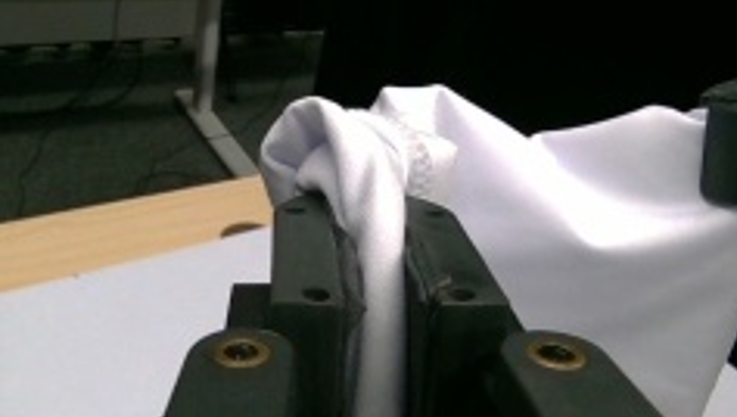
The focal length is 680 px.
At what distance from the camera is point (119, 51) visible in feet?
7.195

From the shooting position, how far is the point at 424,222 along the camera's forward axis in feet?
0.335

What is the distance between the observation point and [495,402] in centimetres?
7.5

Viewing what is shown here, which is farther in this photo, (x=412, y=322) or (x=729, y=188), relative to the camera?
(x=729, y=188)

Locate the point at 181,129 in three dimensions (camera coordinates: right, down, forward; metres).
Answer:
(-0.529, -0.224, 1.884)

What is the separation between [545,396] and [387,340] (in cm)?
2.8

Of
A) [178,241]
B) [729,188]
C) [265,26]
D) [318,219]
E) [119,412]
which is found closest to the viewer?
[318,219]

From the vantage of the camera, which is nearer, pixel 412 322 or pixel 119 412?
pixel 412 322

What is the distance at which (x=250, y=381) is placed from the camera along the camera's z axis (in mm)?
67

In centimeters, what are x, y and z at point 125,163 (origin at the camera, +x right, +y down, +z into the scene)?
(-62.0, -11.6, 168.5)

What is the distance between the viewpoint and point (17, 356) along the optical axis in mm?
376

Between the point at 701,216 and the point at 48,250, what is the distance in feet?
1.474

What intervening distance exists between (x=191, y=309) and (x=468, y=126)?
32.3cm

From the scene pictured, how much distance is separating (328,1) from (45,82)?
42.76 inches

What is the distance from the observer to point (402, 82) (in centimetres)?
155.2

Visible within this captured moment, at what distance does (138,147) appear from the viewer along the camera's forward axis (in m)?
1.758

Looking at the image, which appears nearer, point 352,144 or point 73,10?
point 352,144

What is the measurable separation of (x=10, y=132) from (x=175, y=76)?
23.35 inches

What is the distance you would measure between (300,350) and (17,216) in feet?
5.100

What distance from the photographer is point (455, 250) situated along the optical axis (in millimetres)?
93

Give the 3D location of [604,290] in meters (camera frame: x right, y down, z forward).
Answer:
(0.055, 0.020, 0.163)

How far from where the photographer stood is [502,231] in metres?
0.162

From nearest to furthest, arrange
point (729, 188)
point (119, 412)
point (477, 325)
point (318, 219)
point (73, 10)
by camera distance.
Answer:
1. point (477, 325)
2. point (318, 219)
3. point (729, 188)
4. point (119, 412)
5. point (73, 10)
